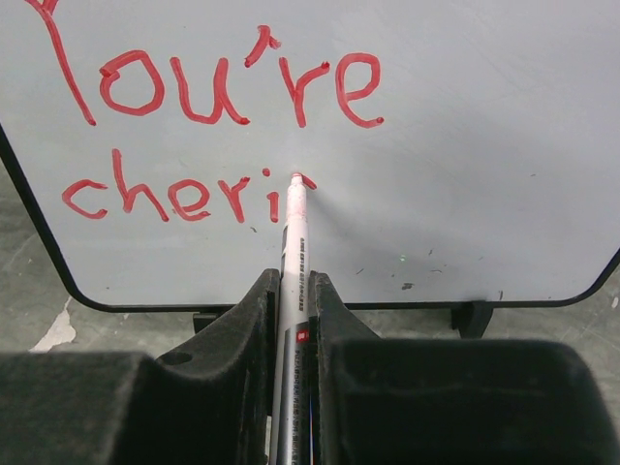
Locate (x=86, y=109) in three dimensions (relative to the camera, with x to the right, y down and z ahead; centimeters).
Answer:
(-8.4, -4.6, 15.8)

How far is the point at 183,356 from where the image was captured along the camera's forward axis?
78 millimetres

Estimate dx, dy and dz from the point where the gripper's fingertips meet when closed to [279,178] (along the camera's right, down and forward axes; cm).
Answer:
(-0.9, -4.1, 3.4)

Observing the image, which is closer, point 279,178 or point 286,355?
point 286,355

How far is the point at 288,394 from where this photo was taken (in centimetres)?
10.5

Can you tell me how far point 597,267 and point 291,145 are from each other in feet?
0.608

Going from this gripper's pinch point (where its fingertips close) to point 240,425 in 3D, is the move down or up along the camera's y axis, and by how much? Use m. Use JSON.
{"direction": "down", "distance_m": 0.018}

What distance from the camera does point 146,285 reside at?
22.2cm

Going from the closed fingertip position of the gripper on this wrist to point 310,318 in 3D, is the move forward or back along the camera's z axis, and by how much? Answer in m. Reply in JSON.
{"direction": "back", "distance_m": 0.030}

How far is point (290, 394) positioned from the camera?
0.105m

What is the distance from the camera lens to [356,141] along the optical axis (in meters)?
0.172

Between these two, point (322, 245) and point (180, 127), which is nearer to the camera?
point (180, 127)

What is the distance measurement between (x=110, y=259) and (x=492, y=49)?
0.631 ft

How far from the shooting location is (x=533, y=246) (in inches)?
8.54

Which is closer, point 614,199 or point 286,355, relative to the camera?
point 286,355

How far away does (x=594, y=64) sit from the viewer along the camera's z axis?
0.510 ft

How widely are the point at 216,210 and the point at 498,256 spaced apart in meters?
0.147

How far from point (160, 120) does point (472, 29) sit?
4.70 inches

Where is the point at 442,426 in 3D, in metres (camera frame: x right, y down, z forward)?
(0.010, 0.015, 0.031)

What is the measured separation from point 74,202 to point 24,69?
59 millimetres

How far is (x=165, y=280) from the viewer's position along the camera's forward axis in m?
0.220

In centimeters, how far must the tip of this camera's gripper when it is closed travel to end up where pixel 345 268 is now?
7.6

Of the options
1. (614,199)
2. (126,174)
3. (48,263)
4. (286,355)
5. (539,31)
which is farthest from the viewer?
(48,263)

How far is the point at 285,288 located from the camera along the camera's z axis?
0.432ft

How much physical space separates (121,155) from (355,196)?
0.100 meters

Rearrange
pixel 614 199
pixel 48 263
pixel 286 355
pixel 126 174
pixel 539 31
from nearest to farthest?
pixel 286 355, pixel 539 31, pixel 126 174, pixel 614 199, pixel 48 263

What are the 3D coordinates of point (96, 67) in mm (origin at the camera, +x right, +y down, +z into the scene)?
(-76, -58, 148)
